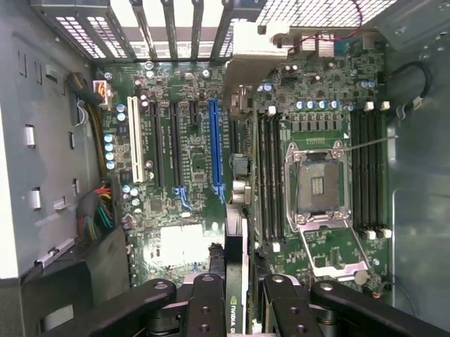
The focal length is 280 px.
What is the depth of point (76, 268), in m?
0.173
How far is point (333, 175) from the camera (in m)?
0.320
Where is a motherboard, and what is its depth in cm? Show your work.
Pixel: (177, 149)
Endpoints: (113, 176), (384, 167)
Span in the image = sqrt((384 - 113)**2 + (176 - 167)**2) = 271 px
Actual span ~ 30.7 cm
Distance from the camera = focal length * actual span / span in the image = 280 * 30.7 / 271 = 31.7 cm
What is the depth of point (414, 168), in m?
0.295
